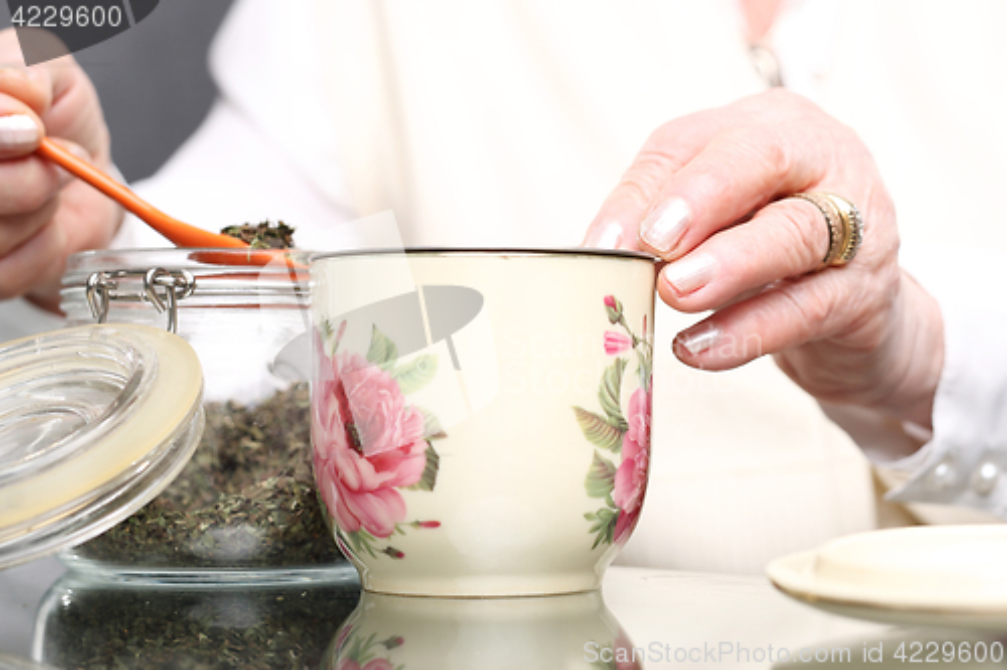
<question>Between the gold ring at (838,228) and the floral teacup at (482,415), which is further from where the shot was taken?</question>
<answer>The gold ring</answer>
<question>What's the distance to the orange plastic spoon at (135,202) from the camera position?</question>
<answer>Around 0.389 metres</answer>
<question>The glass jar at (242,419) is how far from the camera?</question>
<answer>Around 0.342 metres</answer>
